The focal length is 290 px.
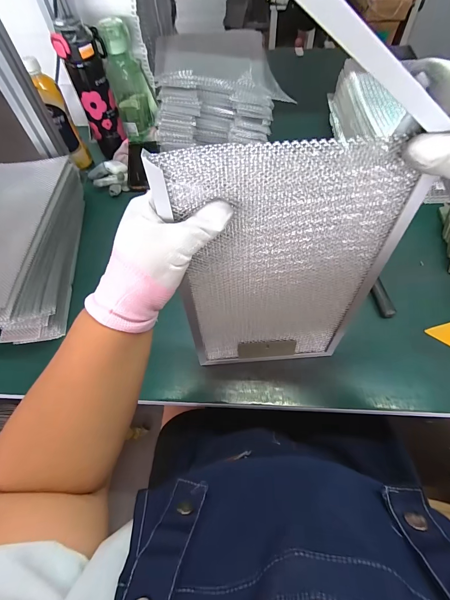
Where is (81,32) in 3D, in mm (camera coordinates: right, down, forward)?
(-277, -518, 568)

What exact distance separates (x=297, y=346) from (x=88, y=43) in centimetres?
68.7

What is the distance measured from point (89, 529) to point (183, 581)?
12.5cm

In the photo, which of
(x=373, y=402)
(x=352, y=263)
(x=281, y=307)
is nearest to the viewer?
(x=352, y=263)

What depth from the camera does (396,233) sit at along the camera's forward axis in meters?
0.25

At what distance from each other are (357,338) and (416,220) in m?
0.22

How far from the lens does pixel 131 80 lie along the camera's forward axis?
711 mm

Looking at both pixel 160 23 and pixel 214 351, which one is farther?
pixel 160 23

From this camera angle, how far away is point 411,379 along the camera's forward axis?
0.47 meters

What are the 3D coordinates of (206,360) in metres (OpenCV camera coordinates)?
(-0.028, 0.094, 0.454)

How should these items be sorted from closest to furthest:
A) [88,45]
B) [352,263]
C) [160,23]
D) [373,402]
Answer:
[352,263] < [373,402] < [88,45] < [160,23]

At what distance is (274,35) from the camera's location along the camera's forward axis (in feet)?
6.63

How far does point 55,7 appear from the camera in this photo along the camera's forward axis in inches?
23.18

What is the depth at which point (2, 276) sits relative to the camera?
0.41 m

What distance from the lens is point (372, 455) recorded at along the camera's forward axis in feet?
1.59

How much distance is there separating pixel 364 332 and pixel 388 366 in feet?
0.22

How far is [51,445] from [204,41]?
0.82 m

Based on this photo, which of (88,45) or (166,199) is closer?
(166,199)

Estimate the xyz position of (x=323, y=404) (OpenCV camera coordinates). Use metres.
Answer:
(0.184, 0.196, 0.550)

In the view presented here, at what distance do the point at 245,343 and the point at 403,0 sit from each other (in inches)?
48.56

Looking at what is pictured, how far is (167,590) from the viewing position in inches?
6.73

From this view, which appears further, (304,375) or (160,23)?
(160,23)

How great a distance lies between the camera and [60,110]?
61.7 centimetres
